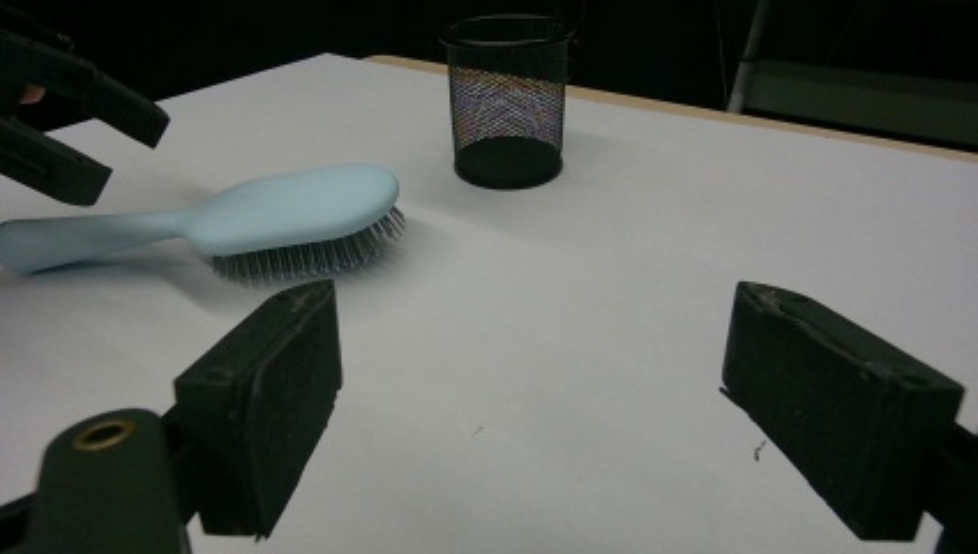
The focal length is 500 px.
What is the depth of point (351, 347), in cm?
23.7
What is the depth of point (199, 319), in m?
0.255
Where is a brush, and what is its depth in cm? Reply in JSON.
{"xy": [303, 225], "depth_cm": 25.7}
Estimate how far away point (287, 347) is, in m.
0.072
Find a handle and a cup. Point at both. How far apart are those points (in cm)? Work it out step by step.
Handle: at (42, 243), depth ≈ 27.8 cm
Cup: at (503, 49), depth ≈ 29.5 cm
Gap across the image ≈ 28.3 cm
Depth gap = 29.5 - 27.8 = 1.7 cm
Distance = √(gap across the image² + depth gap²) = √(28.3² + 1.7²) = 28.4 cm
